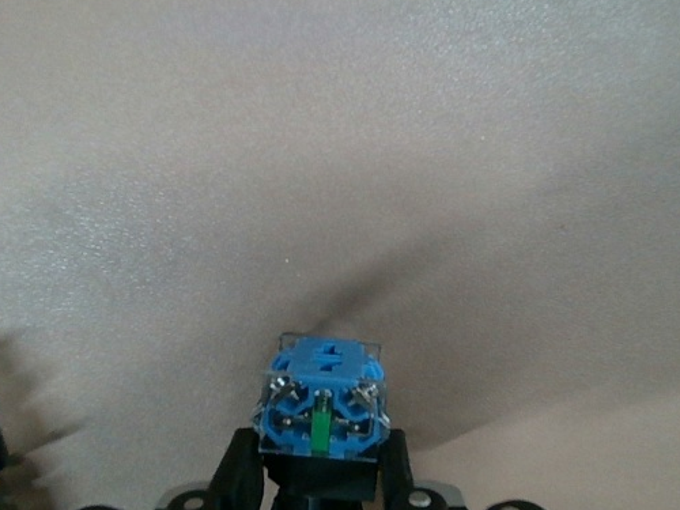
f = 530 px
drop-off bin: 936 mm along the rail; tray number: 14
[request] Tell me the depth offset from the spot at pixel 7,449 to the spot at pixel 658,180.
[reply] -33mm
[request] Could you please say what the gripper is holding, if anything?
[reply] A small blue, green and clear plastic object.
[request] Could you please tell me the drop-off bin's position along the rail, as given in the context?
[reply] 936 mm
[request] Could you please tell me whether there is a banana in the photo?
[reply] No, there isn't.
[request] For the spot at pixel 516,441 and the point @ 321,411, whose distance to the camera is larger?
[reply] the spot at pixel 516,441
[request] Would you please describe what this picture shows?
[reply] A black gripper holds a small blue, green and clear plastic object in front of a plain greyish-beige surface with soft shadows.
